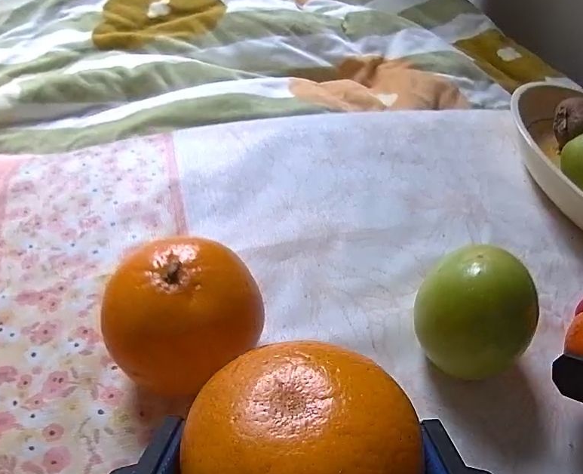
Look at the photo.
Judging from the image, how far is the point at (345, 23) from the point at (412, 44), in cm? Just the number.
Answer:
12.8
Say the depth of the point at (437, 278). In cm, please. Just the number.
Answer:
17.3
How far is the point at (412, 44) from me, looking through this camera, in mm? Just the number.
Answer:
768
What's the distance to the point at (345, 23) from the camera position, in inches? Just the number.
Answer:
31.2
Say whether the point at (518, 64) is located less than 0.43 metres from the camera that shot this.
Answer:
nope
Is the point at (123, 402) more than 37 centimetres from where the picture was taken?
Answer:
nope
